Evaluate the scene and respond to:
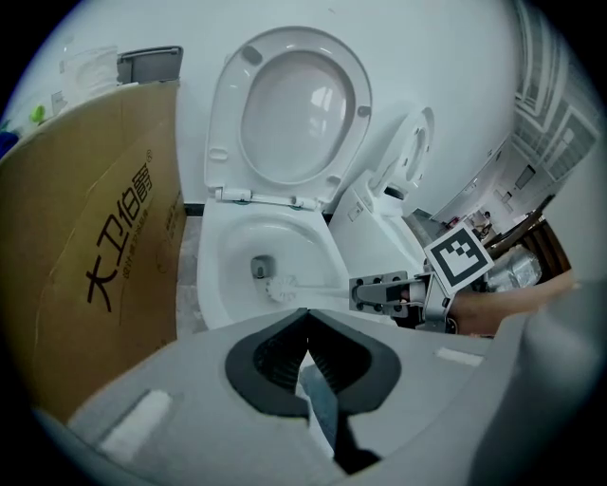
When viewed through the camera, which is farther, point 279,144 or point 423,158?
point 423,158

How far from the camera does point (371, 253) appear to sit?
70.1 cm

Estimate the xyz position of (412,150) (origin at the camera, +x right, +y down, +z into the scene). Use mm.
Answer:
(630, -535, 643)

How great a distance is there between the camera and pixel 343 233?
2.742ft

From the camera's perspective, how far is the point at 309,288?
41.7cm

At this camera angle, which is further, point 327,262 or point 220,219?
point 327,262

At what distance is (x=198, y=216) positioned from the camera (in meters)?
0.694

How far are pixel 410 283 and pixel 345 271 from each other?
8.64 inches

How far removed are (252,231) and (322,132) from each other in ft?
1.070

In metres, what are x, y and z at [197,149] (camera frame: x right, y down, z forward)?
(-0.430, -0.368, 0.437)

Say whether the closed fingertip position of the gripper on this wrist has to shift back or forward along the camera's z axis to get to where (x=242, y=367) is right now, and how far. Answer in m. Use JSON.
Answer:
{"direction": "back", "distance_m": 0.068}

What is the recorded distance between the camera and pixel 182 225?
0.594 m

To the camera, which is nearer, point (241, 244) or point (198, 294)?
point (198, 294)

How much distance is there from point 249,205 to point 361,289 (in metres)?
0.337

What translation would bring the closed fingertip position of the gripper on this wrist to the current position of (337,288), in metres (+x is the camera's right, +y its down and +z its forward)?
(0.074, 0.066, 0.241)

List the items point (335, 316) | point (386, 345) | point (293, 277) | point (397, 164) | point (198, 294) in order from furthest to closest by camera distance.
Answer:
point (397, 164) > point (293, 277) > point (198, 294) > point (335, 316) > point (386, 345)

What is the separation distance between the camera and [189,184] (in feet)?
1.772

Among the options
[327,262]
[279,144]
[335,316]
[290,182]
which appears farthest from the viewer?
[327,262]

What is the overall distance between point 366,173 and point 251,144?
66.9 cm

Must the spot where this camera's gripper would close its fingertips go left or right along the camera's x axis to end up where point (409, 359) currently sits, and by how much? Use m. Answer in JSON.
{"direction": "right", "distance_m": 0.037}

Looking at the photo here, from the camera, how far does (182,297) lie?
460 millimetres

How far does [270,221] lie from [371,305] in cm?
34.2

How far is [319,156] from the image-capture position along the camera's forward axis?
33.4cm

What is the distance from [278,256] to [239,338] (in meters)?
0.454

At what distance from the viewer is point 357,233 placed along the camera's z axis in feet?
2.462

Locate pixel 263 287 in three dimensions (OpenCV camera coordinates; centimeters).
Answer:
(-14.6, 16.1, 47.8)

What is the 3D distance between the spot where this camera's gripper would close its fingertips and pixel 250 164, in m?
0.303
